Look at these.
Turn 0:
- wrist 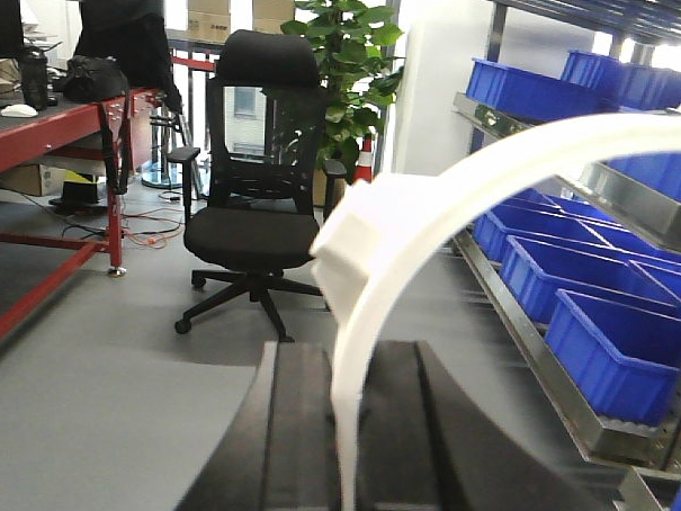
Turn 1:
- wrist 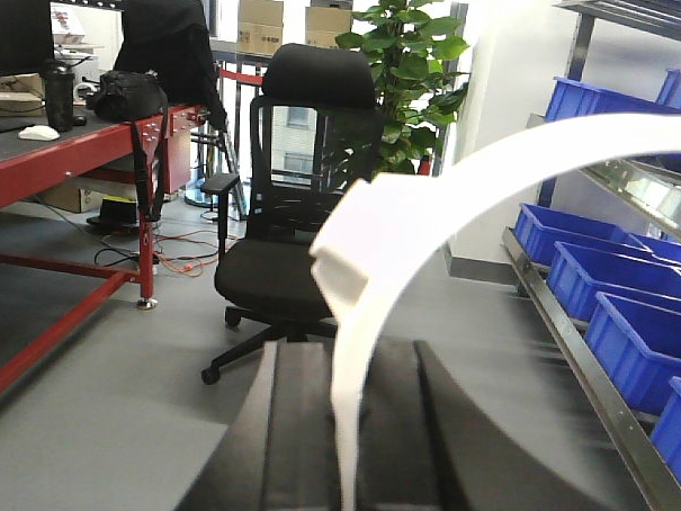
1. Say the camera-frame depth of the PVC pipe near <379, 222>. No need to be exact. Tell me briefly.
The depth is 0.1 metres.
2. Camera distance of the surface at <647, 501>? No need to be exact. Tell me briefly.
Somewhere near 1.2 metres.
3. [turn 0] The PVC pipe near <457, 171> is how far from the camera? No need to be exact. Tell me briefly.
Depth: 0.1 metres.
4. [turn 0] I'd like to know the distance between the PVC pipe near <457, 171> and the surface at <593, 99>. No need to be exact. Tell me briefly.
2.3 metres or so.
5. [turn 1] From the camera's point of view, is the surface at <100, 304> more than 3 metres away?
No.
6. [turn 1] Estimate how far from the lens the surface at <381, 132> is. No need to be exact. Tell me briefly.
Somewhere near 1.9 metres.
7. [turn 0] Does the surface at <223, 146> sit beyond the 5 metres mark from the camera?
No.
